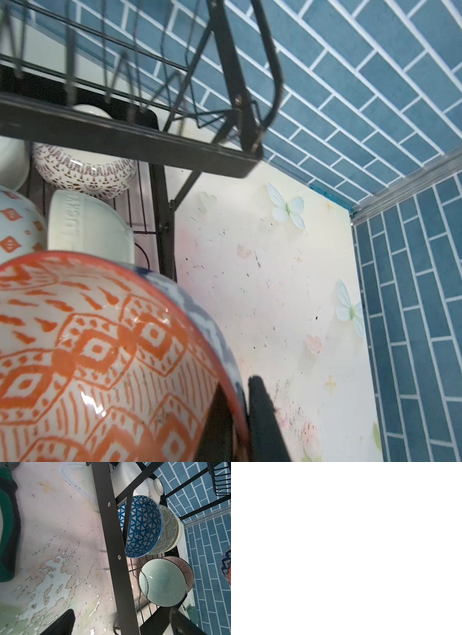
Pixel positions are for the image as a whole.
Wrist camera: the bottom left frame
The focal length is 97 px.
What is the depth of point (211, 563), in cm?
65.1
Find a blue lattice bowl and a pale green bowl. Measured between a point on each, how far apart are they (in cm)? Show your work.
Blue lattice bowl: pixel (142, 526), depth ≈ 21.9 cm
Pale green bowl: pixel (163, 580), depth ≈ 27.0 cm
Offset in the image plane ≈ 14.3 cm
Depth offset = 27.0 - 21.9 = 5.1 cm
Straight-line distance = √(offset in the image plane² + depth offset²) = √(14.3² + 5.1²) = 15.2 cm
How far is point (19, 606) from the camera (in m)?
0.126
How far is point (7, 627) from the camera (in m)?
0.116
